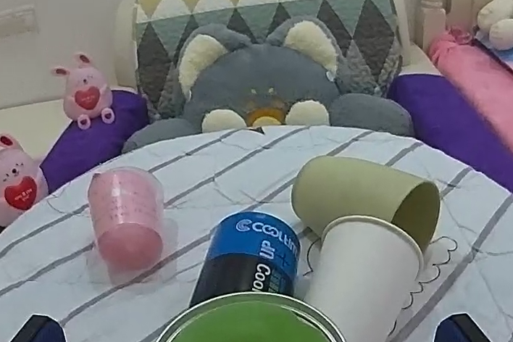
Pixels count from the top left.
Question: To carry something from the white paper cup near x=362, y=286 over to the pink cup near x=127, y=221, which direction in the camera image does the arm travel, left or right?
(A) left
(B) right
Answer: (A) left

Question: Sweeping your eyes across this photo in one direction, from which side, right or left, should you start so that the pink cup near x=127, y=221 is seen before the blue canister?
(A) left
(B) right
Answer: (A) left

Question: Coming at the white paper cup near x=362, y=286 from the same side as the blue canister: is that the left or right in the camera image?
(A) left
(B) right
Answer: (A) left

